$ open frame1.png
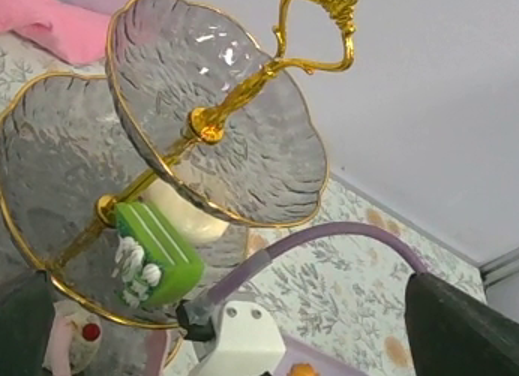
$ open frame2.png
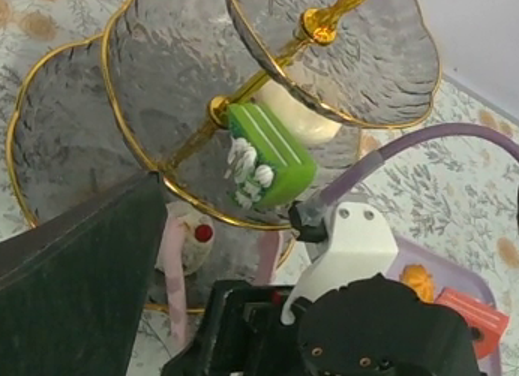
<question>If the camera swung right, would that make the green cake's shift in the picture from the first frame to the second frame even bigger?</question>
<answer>No.</answer>
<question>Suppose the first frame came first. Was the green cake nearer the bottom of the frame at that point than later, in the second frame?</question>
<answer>Yes.</answer>
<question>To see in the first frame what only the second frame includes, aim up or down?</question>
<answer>Down.</answer>
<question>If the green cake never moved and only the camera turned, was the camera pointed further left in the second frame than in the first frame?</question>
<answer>Yes.</answer>
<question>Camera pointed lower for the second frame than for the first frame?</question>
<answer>Yes.</answer>
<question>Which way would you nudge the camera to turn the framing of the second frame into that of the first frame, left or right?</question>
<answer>Right.</answer>
